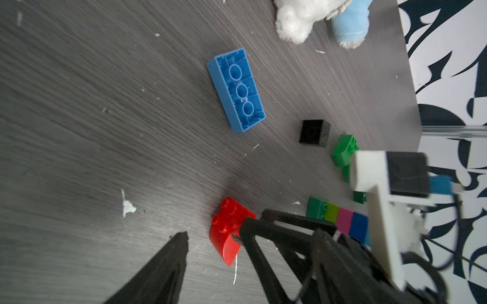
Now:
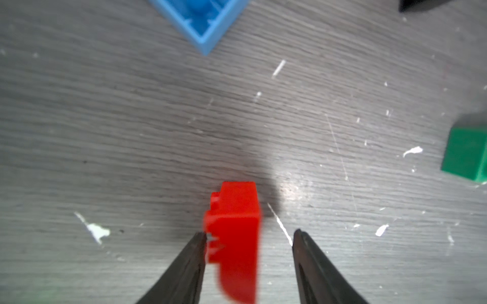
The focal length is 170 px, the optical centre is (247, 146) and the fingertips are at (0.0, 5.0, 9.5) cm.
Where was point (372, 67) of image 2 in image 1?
[287, 159]
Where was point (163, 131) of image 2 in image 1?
[198, 156]
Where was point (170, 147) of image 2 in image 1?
[198, 166]
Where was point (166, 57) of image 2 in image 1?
[214, 123]
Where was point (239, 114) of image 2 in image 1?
[234, 160]
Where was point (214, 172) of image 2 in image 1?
[213, 187]
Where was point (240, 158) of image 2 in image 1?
[228, 183]
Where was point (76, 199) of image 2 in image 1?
[128, 180]
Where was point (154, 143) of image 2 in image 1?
[191, 160]
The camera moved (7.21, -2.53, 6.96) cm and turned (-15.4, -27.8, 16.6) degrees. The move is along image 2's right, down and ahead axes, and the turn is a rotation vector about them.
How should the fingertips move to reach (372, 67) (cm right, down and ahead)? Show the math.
In image 1: (287, 159)
Lens distortion: small, but non-square pixels can throw off triangulation
Estimated depth ≈ 9.9 cm
Right of the camera ≈ 7.2 cm
Down from the camera ≈ -4.3 cm
Offset = (right, down, depth) - fingertips = (7.2, -4.3, 9.9) - (0.0, 5.0, 9.5) = (7.2, -9.3, 0.4) cm
Between the fingers? no
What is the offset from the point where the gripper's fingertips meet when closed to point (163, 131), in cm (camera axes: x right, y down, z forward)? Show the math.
In image 1: (198, 156)
Lens distortion: small
Without the rotation = (198, 156) rotated by (15.4, 27.8, -16.6) degrees = (280, 111)
Shift in x = 280 - 163 = 117 px
Pixels from centre = 280 - 247 = 33 px
Depth = (focal length · move right - pixels from centre · move ahead) / shift = (170 · 7.21 - 33 · 6.96) / 117 = (1225.7 - 229.68) / 117 = 996.02 / 117 = 8.5 cm
Right of the camera = (x - centre x) · depth / focal length = (163 - 247) · 8.5 / 170 = -4.2 cm
Down from the camera = (y - centre y) · depth / focal length = (131 - 146) · 8.5 / 170 = -0.8 cm
Offset = (right, down, depth) - fingertips = (-4.2, -0.8, 8.5) - (0.0, 5.0, 9.5) = (-4.2, -5.8, -1.0) cm
Between the fingers? no
